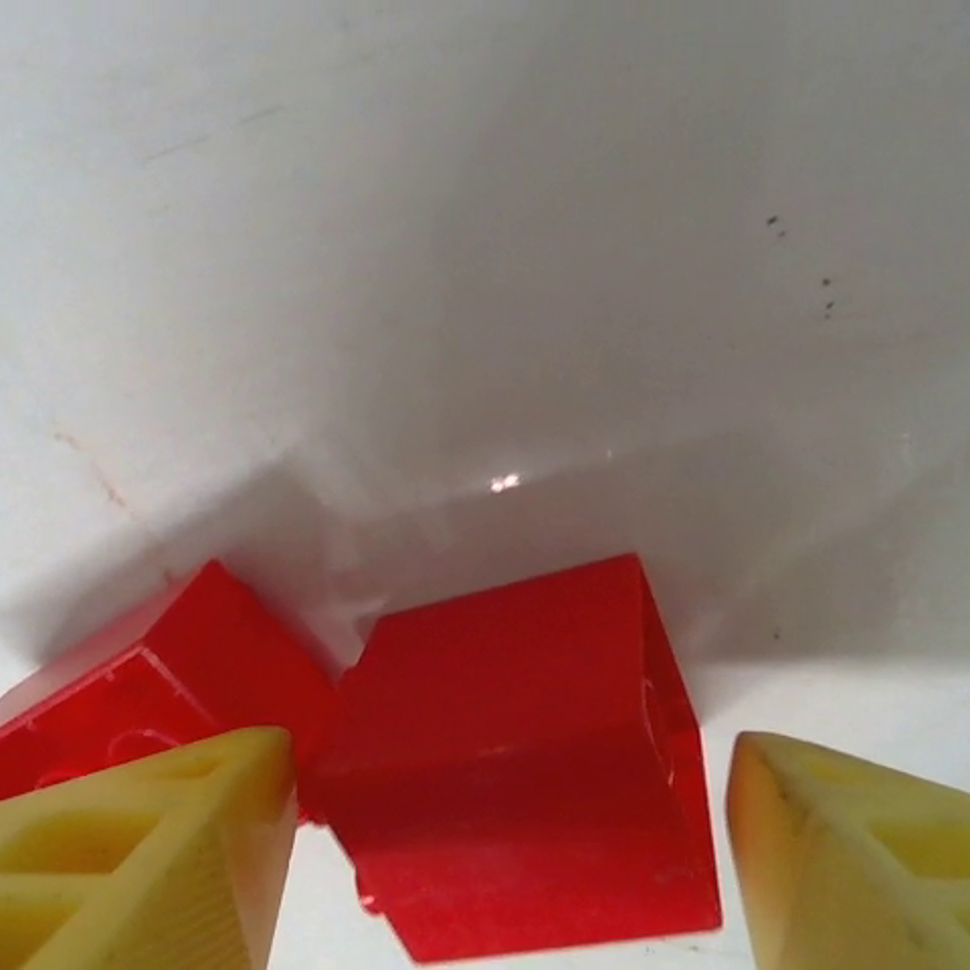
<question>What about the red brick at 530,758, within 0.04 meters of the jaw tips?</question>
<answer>yep</answer>
